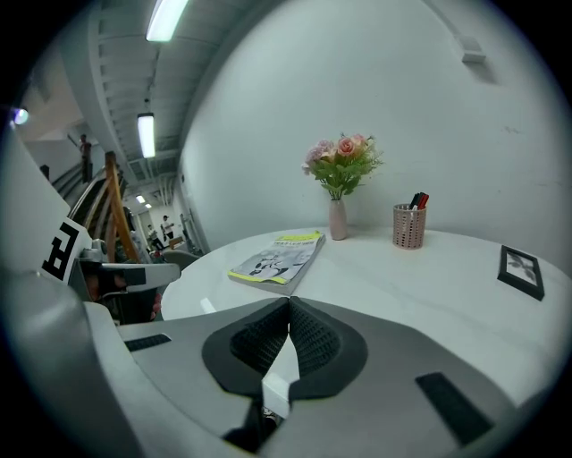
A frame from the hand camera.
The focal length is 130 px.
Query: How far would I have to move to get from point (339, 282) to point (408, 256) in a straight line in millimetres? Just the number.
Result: 184
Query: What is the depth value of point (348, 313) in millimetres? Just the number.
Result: 73
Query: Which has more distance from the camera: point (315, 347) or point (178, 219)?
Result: point (178, 219)
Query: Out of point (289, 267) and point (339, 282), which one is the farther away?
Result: point (289, 267)
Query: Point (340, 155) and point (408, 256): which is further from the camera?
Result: point (340, 155)
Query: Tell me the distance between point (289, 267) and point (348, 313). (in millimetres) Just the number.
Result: 238
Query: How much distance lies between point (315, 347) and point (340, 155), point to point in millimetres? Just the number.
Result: 372
